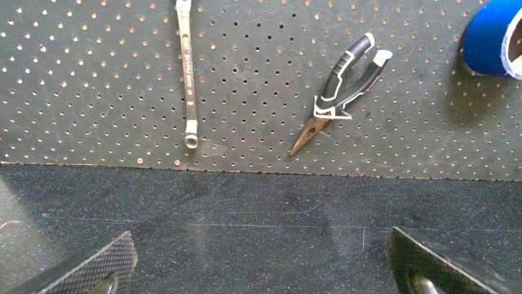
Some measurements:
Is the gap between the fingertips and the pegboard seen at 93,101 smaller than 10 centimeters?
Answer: No.
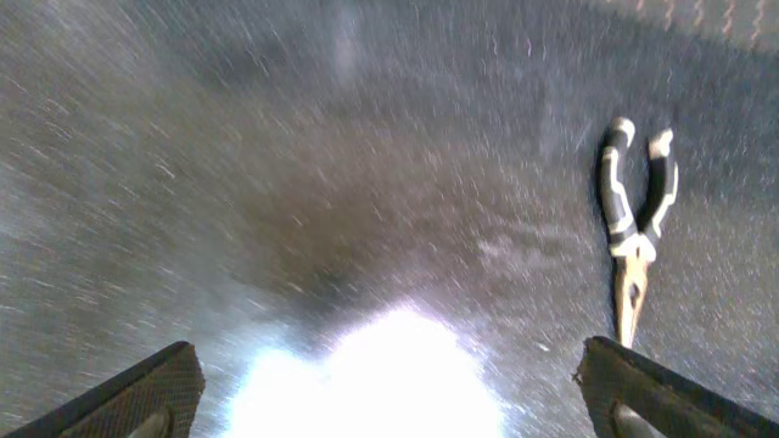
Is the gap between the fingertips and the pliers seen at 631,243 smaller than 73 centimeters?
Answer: Yes.
